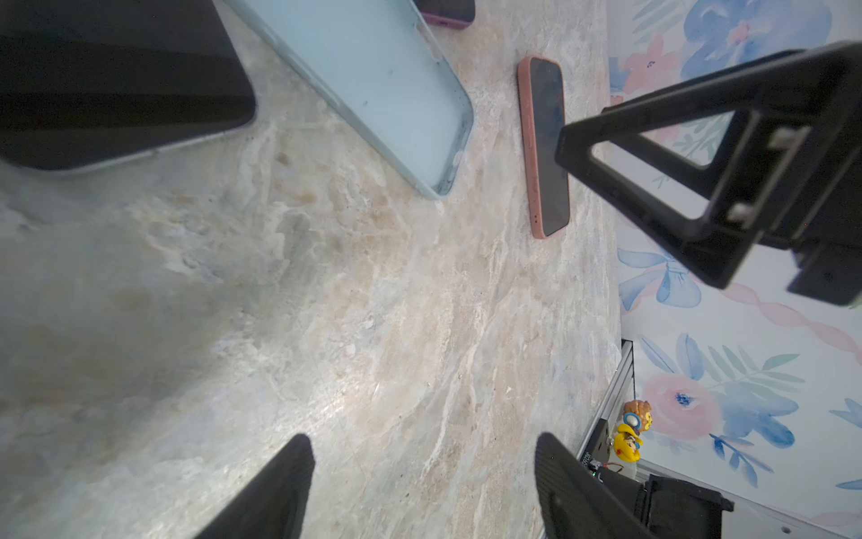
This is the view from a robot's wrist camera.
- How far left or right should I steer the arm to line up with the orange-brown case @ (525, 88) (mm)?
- Estimate: 92 millimetres to the right.
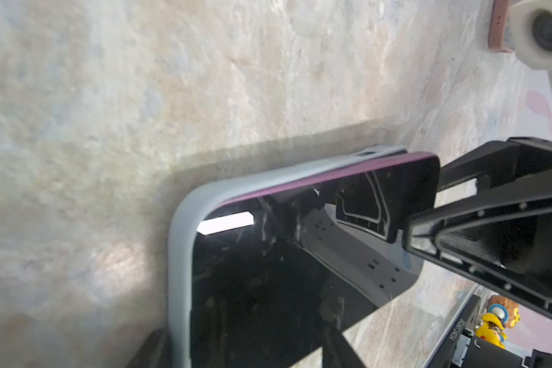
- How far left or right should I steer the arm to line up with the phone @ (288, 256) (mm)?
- Estimate: 15 millimetres to the right.
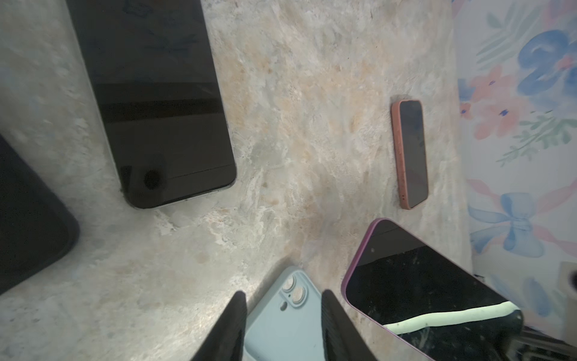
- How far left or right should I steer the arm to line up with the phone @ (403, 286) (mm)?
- Estimate: 95 millimetres to the right.
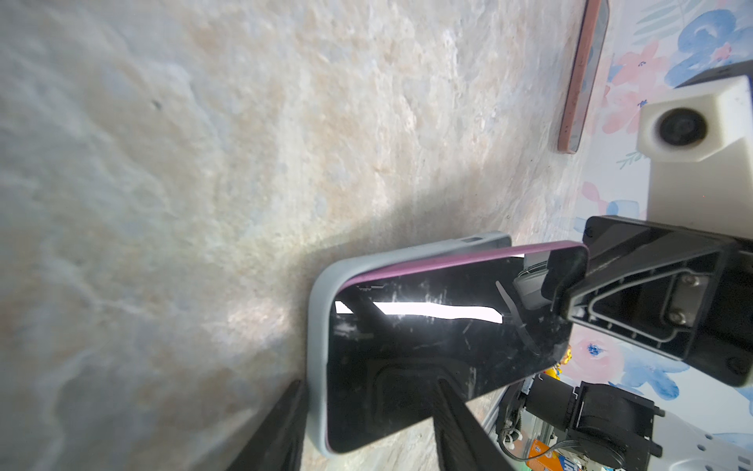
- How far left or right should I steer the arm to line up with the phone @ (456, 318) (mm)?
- Estimate: 38 millimetres to the right.
